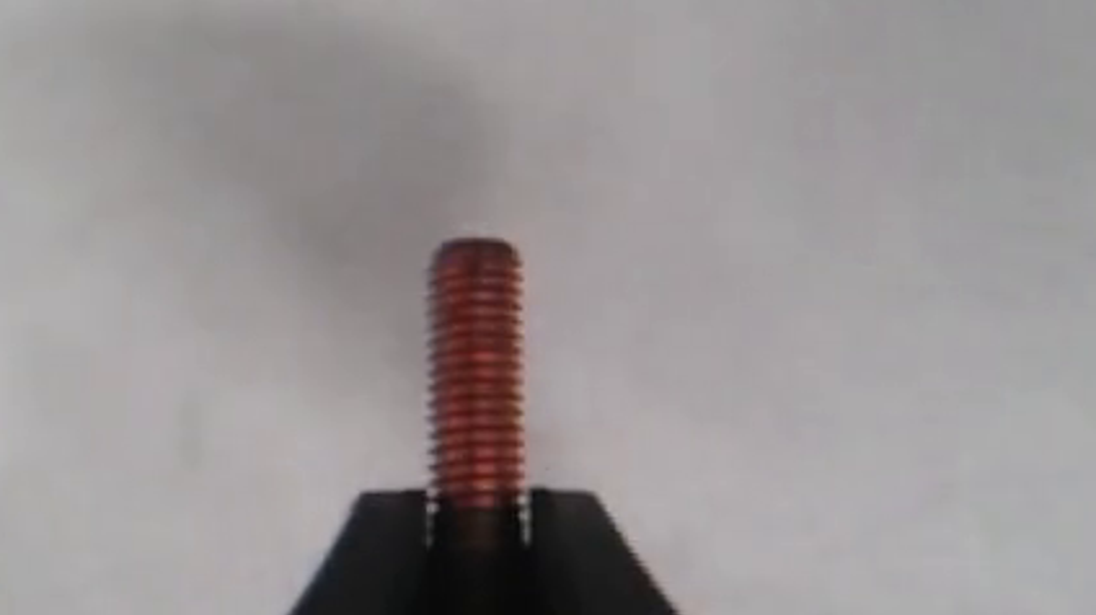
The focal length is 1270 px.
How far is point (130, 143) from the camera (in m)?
0.16
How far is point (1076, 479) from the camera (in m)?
0.15
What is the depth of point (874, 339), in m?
0.15
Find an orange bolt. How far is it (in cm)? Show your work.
Location: (476, 373)
Edge pixels: (476, 239), (476, 505)
Size in the image = 505 - 239 = 266 px
Actual size: about 2.3 cm
Depth = focal length * actual size / size in the image = 1270 * 2.3 / 266 = 11.0 cm
